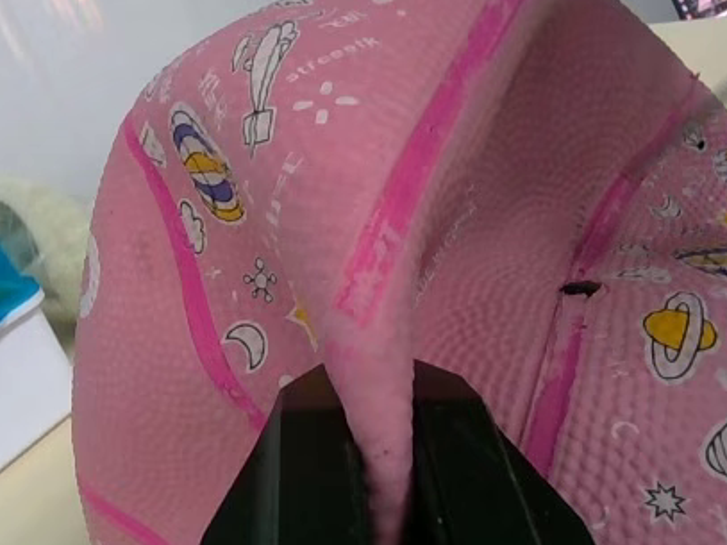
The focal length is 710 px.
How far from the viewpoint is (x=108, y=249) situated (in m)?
0.133

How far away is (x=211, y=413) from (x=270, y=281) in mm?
28

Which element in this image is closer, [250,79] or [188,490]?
[250,79]

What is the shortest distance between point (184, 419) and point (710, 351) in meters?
0.087

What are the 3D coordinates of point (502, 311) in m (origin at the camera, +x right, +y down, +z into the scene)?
(0.021, 0.006, 0.112)

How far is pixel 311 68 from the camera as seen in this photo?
9.2 centimetres

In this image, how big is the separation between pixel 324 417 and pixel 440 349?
36 millimetres

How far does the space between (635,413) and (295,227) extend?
5.4 cm

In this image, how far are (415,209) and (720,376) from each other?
0.057m

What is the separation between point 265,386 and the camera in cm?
11.6

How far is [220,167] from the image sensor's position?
10.9cm

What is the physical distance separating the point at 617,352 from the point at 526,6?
0.178 feet

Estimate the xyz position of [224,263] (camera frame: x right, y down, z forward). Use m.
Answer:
(-0.024, -0.002, 0.120)

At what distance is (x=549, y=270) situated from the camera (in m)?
0.123

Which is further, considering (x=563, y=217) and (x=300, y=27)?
(x=563, y=217)

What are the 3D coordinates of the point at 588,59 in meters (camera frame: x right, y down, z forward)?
(0.042, -0.040, 0.140)

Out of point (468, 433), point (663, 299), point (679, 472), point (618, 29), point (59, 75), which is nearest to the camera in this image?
point (468, 433)

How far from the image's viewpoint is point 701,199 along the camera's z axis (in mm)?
150

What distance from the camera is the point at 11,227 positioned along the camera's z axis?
1.221 feet

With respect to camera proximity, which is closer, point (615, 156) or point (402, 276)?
point (402, 276)

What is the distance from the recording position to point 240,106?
0.098m

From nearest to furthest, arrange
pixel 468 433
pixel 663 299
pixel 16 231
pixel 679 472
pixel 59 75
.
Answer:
pixel 468 433 < pixel 679 472 < pixel 663 299 < pixel 16 231 < pixel 59 75

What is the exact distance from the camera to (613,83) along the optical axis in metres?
0.147
